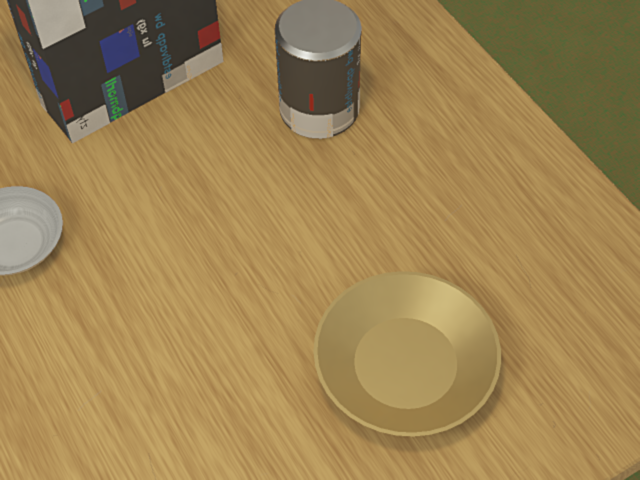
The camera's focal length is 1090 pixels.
measured depth of the plate at column 407, row 353: 0.87 m.
measured depth of point column 488, row 163: 0.98 m.
camera range to point column 354, row 214: 0.95 m.
